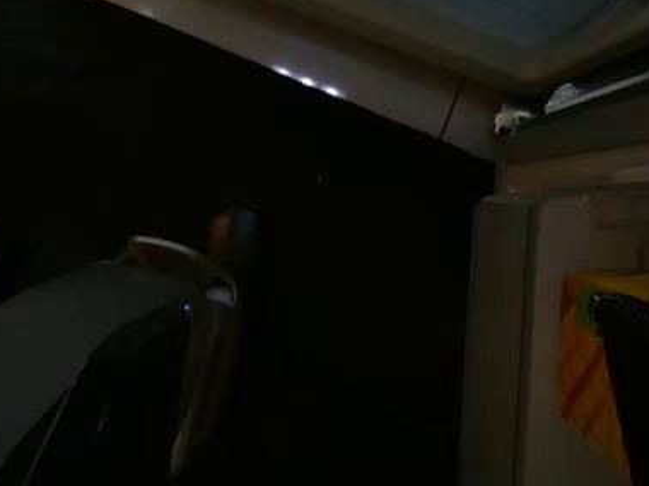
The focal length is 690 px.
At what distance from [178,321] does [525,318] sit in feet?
0.894

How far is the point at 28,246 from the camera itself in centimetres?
68.8

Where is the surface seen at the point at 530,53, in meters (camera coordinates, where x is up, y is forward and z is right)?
(0.163, 0.579, 0.177)

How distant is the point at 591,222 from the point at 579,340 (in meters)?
0.056

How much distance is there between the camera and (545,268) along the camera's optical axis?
0.333 metres

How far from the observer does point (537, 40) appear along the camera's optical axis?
547mm

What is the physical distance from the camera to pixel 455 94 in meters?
0.700

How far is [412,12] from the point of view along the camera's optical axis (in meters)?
0.582

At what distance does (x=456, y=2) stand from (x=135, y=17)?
0.332 meters

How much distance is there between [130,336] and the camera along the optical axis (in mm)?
97

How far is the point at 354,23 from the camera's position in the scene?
62.6 centimetres

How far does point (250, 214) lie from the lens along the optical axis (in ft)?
2.285

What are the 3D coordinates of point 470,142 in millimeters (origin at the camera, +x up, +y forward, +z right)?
(105, 705, 151)

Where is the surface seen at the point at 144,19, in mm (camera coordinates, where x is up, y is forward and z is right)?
(227, 681, -183)

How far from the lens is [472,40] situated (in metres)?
0.588

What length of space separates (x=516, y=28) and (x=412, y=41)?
0.110 m

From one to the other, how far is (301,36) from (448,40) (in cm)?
16.5
